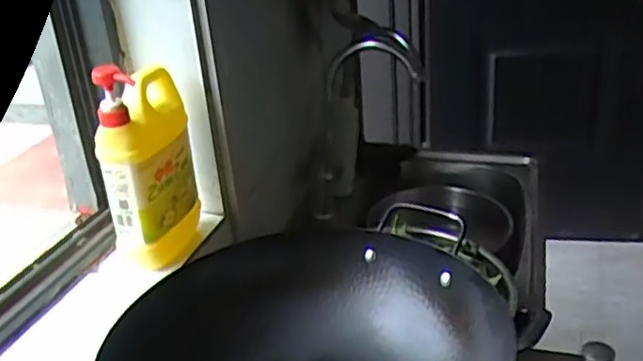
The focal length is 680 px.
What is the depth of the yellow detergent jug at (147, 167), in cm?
82.7
